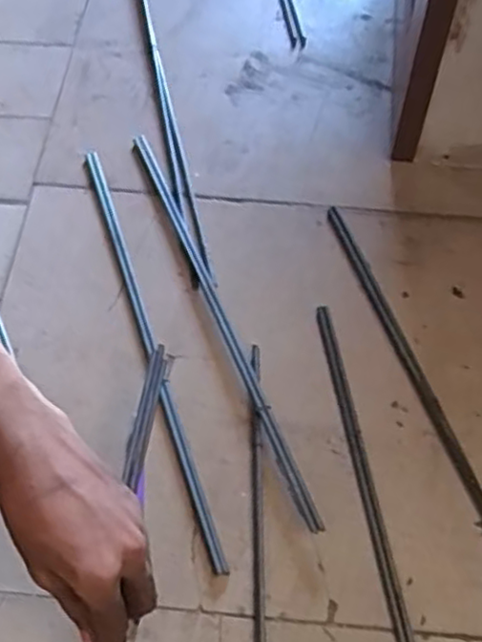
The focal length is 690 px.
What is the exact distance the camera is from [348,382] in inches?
21.03

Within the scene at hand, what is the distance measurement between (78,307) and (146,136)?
19.1 cm

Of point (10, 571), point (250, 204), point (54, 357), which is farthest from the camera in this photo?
point (250, 204)

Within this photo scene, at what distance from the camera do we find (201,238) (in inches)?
24.12

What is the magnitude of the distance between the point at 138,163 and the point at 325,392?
282 mm

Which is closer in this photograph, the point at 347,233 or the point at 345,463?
the point at 345,463

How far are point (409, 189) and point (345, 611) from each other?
0.372m

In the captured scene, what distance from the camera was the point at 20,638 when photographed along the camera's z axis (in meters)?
0.452

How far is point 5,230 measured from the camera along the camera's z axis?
62.6 cm

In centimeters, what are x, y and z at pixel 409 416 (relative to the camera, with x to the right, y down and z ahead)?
(13.1, 7.4, 52.4)

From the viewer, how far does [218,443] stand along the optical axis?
0.521 m

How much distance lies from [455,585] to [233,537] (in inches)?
6.25

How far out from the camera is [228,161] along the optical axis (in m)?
0.655

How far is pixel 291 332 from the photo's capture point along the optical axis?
1.861ft

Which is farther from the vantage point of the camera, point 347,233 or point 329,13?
point 329,13

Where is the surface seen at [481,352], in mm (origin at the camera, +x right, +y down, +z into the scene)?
(194, 25, 548)

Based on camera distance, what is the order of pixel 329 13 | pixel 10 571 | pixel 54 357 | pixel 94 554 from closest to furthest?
pixel 94 554
pixel 10 571
pixel 54 357
pixel 329 13

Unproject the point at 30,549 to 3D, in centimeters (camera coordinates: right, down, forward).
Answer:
(-11.6, 12.6, 37.5)

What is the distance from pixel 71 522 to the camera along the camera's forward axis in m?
0.368

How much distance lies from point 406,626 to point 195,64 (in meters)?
0.569

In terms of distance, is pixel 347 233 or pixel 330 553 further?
pixel 347 233

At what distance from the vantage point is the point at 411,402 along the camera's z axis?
0.529 m

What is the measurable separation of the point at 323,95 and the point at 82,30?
264mm
